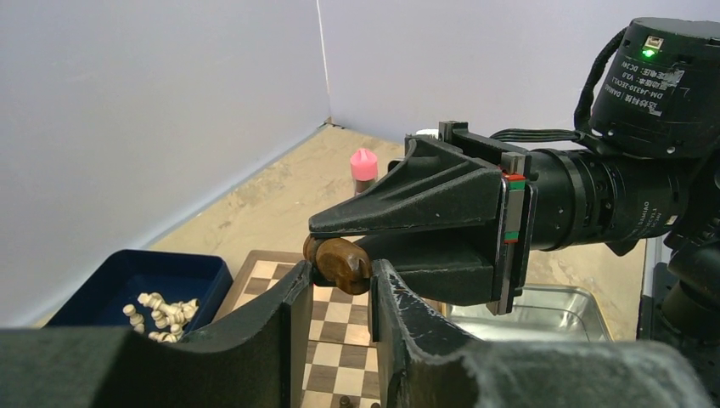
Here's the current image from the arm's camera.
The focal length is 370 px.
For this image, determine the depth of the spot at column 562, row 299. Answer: Looks like 46.7 centimetres.
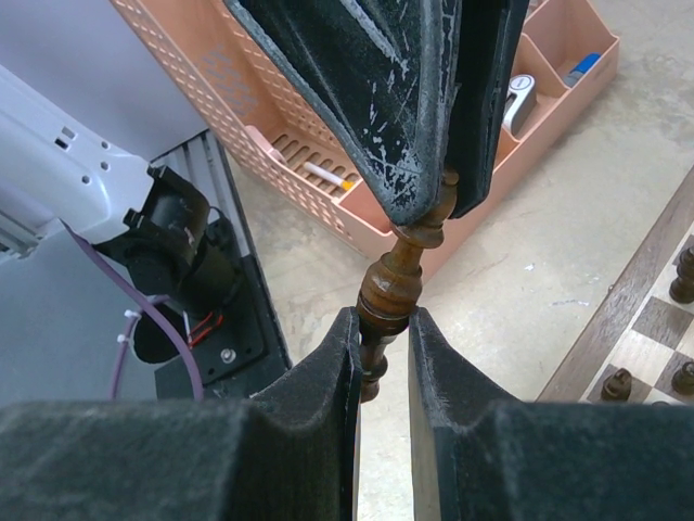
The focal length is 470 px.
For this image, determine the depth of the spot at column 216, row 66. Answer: Looks like 53.6 centimetres.
